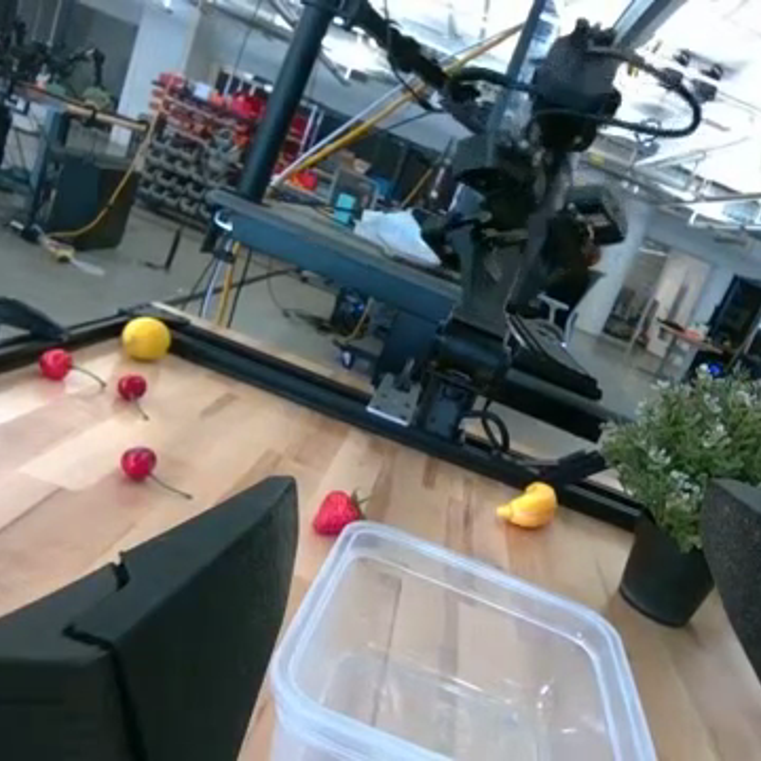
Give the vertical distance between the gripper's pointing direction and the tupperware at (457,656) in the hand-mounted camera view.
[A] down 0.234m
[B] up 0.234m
A
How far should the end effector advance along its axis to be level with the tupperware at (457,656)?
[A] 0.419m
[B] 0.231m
B
